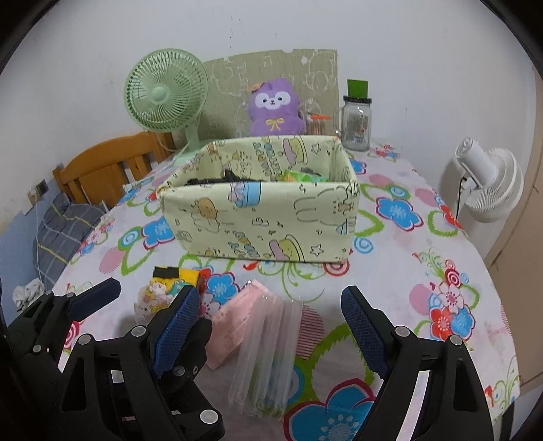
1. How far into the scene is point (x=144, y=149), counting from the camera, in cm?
62.1
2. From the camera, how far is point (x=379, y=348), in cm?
6.6
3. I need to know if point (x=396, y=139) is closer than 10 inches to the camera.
no
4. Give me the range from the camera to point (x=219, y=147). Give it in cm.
29.5
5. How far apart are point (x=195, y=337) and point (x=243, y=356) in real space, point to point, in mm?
74
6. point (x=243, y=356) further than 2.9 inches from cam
yes
